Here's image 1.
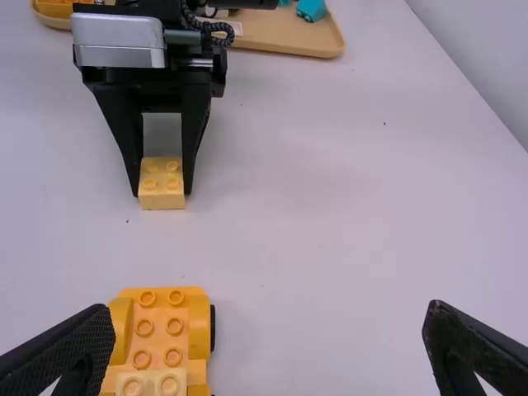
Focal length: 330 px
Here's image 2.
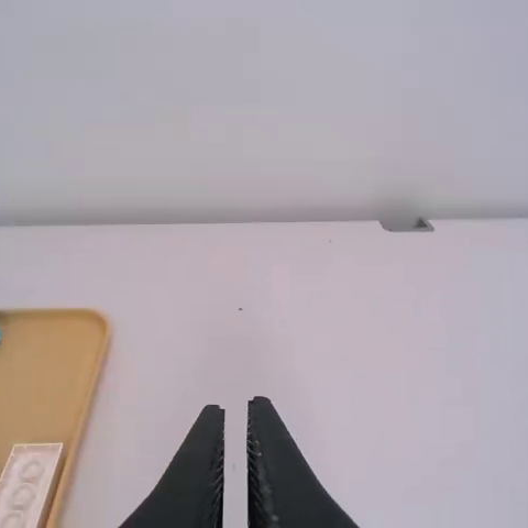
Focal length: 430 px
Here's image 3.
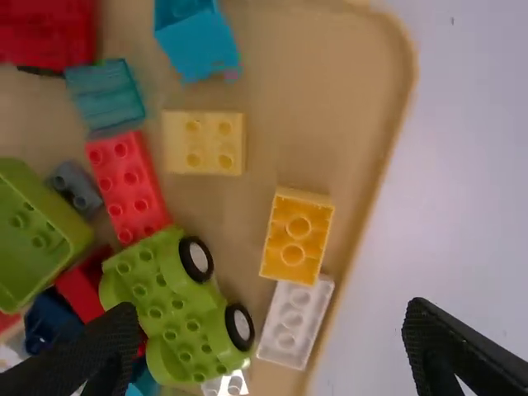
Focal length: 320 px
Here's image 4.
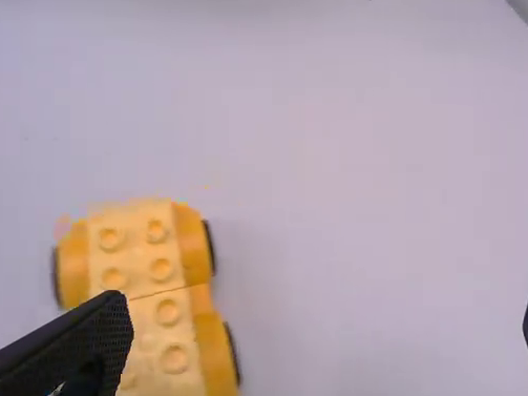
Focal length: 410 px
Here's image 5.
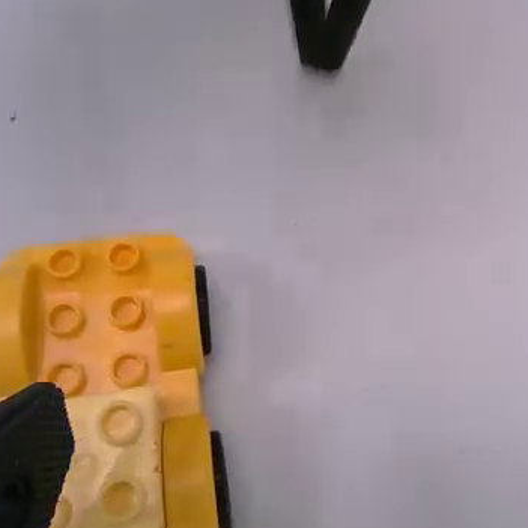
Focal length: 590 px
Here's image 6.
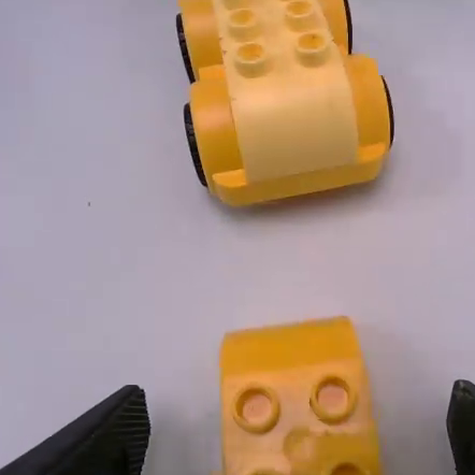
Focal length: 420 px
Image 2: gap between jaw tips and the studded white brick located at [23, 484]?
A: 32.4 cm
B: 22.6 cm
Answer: B
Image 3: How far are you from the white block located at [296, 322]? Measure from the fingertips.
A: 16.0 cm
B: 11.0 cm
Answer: B
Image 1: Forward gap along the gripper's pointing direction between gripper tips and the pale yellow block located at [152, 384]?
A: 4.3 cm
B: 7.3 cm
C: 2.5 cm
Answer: C
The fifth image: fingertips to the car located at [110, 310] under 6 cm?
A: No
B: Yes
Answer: A
